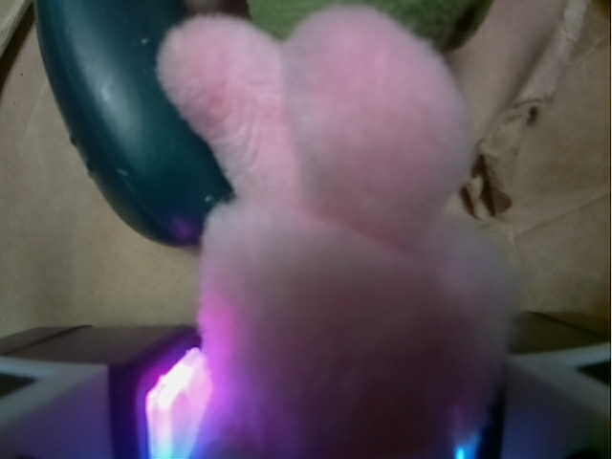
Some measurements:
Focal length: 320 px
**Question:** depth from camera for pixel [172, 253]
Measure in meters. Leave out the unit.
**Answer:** 0.066

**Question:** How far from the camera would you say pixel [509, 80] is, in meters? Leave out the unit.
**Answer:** 0.056

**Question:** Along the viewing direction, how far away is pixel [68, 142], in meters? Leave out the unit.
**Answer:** 0.066

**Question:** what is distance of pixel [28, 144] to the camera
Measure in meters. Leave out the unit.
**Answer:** 0.068

